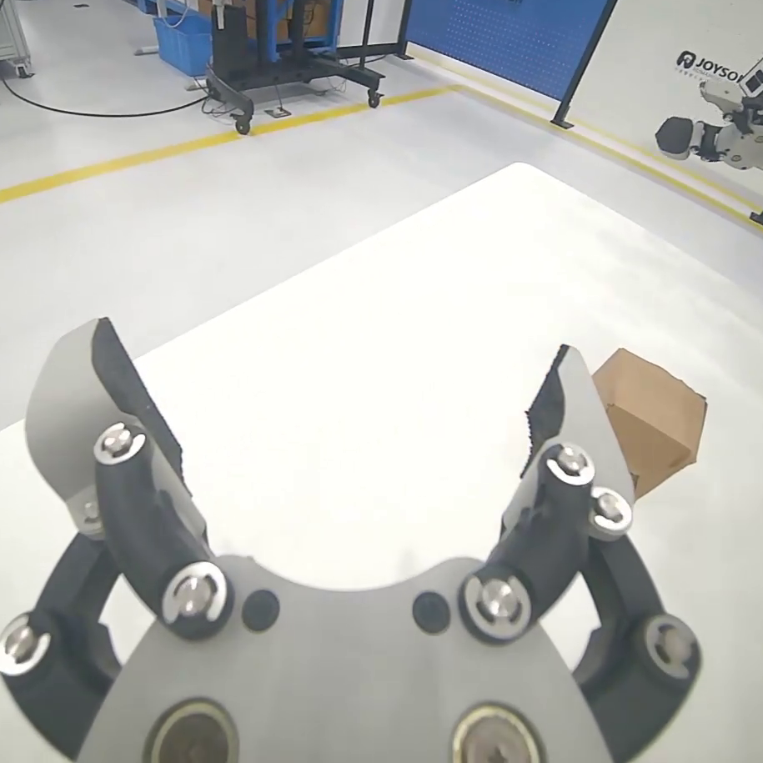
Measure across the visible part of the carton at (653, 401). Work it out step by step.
Actual size ≈ 9.7 cm
Endpoints: (637, 356), (679, 470)
Size in pixels = sqrt((679 - 637)^2 + (470 - 356)^2) = 121 px
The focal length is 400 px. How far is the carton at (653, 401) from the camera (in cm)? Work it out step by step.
Distance from the camera = focal length * actual size / size in pixels = 400 * 9.7 / 121 = 32.1 cm
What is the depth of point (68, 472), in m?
0.080
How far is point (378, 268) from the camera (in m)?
0.490
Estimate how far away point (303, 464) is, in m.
0.306
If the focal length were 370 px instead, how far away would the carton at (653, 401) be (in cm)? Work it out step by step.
Distance from the camera = focal length * actual size / size in pixels = 370 * 9.7 / 121 = 29.7 cm
